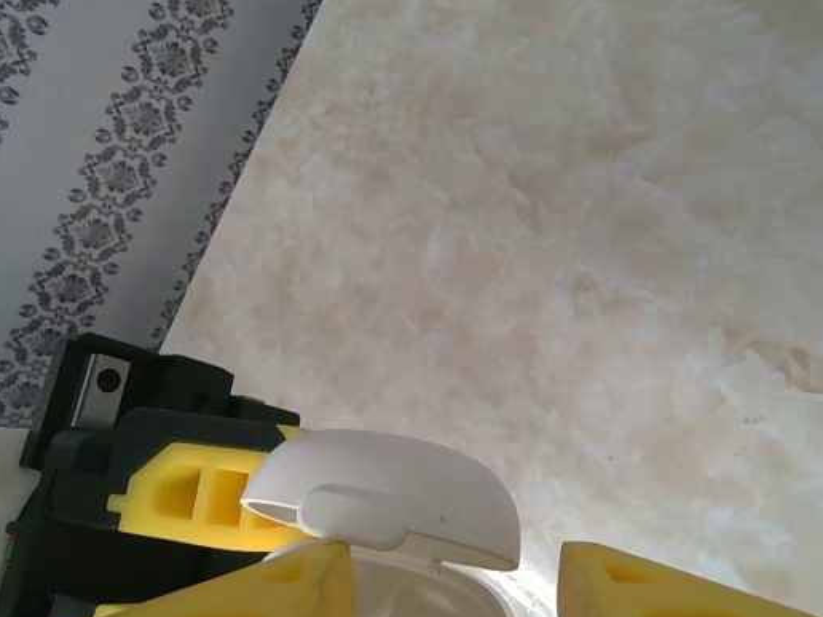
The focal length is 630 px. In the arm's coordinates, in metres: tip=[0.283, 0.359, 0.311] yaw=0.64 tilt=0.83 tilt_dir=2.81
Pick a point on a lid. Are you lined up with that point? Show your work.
Lid: at (409, 496)
Where the gripper would land, going straight down: (476, 566)
Offset right in the picture ≈ -0.008 m
Offset up in the picture ≈ 0.011 m
Picture right, in the arm's axes = (cos(yaw), sin(yaw)) = (cos(0.64), sin(0.64)) = (0.802, 0.597)
Picture up, in the arm's axes = (-sin(yaw), cos(yaw)) = (-0.597, 0.802)
Move = offset right · picture right + offset up · picture up = -0.008 · (0.802, 0.597) + 0.011 · (-0.597, 0.802) = (-0.013, 0.004) m
Goal = tip + move = (0.283, 0.359) + (-0.013, 0.004) = (0.270, 0.363) m
Distance to move = √((-0.013)² + 0.004²) = 0.014 m
Lined up (within 0.02 m)? 0.014 < 0.02, so yes
